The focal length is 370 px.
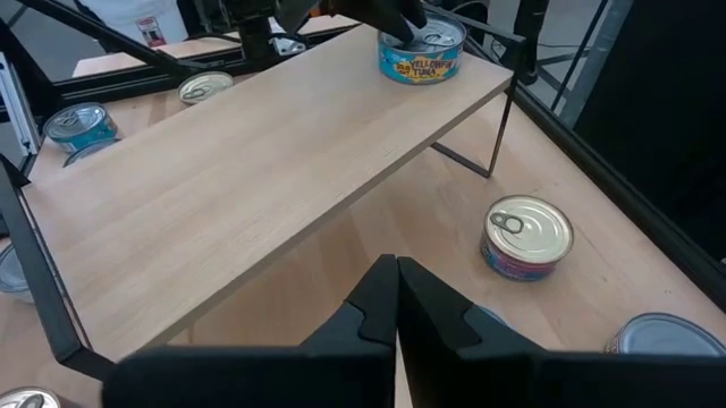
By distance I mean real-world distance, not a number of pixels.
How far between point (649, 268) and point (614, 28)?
1.28 m

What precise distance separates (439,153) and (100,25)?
21.55 inches

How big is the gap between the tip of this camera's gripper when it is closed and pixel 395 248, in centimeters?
29.6

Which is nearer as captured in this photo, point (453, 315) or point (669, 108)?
point (453, 315)

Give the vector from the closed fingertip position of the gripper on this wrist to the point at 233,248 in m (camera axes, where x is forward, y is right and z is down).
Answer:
(0.130, -0.096, 0.010)

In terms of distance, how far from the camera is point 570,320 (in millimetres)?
341

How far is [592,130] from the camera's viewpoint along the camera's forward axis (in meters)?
1.48

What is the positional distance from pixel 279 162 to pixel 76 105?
48.3 cm

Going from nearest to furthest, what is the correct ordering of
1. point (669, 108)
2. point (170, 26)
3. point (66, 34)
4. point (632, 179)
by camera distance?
point (669, 108) → point (632, 179) → point (170, 26) → point (66, 34)

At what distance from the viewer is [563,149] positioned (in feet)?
1.59

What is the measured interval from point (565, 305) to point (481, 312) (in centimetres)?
33.6

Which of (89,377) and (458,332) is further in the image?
(89,377)

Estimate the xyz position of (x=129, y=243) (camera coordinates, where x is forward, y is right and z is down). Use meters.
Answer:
(0.247, -0.159, 0.025)

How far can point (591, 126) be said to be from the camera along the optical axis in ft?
4.86

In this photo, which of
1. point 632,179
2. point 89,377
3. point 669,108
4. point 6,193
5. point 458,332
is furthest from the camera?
point 632,179

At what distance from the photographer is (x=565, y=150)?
1.575 ft

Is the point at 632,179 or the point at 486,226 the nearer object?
the point at 486,226

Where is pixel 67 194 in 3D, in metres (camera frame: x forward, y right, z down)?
(0.280, -0.229, -0.009)

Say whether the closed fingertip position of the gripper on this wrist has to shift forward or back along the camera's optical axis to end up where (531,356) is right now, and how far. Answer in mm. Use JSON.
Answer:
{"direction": "back", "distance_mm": 71}

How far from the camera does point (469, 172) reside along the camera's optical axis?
0.47 meters

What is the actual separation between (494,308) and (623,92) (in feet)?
4.44

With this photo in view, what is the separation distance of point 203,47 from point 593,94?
4.635ft

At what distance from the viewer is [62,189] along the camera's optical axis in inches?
11.18

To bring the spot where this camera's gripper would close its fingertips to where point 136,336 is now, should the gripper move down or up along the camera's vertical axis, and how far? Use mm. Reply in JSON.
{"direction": "down", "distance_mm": 55}

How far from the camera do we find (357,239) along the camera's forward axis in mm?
414

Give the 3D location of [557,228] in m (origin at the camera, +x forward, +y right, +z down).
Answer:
(0.358, 0.189, 0.022)

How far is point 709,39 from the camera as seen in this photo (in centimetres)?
103.4
